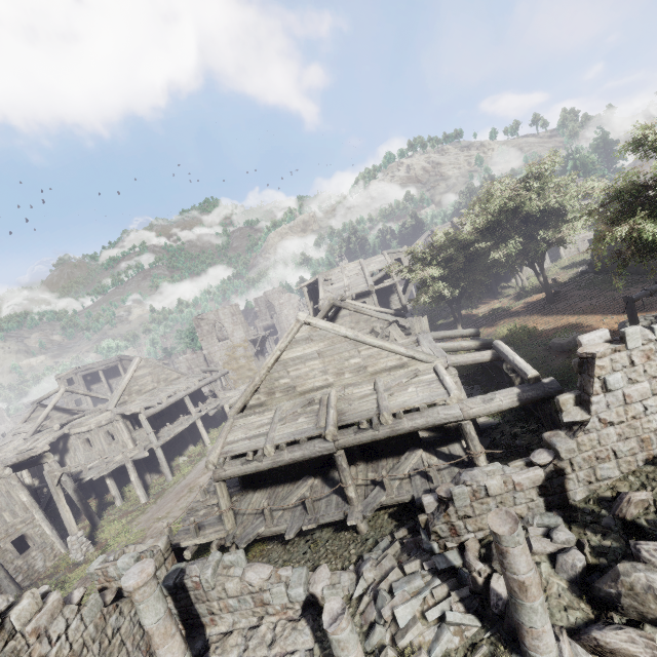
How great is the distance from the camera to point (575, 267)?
27.6 metres

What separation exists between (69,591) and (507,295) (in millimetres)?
35671

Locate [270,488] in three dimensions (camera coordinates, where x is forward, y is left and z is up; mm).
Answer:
(13383, 2363, -6503)

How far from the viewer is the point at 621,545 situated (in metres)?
6.75

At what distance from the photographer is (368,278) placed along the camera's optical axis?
29.8m

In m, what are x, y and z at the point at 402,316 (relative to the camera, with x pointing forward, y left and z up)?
(25.80, -5.84, 0.93)

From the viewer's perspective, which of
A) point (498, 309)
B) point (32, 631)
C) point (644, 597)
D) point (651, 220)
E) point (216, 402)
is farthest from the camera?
point (216, 402)

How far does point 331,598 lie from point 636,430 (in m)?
7.90

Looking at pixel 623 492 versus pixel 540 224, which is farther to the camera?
pixel 540 224

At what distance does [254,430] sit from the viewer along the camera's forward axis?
1234 centimetres

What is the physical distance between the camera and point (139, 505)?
67.2 feet

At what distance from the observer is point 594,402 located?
7.76 metres

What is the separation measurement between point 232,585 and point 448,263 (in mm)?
20497

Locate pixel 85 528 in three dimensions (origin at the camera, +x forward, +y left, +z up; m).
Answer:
(19.86, 14.68, -12.07)

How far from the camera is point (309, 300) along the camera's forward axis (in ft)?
123

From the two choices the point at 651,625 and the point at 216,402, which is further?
the point at 216,402

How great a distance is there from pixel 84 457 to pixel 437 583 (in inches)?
1077

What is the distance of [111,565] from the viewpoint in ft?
29.1

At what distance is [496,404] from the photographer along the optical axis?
9.95 m

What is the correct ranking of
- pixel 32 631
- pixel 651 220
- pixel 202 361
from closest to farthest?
pixel 32 631
pixel 651 220
pixel 202 361

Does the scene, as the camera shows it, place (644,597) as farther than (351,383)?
No

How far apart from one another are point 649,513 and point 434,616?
5.03m

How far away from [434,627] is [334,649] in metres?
2.34
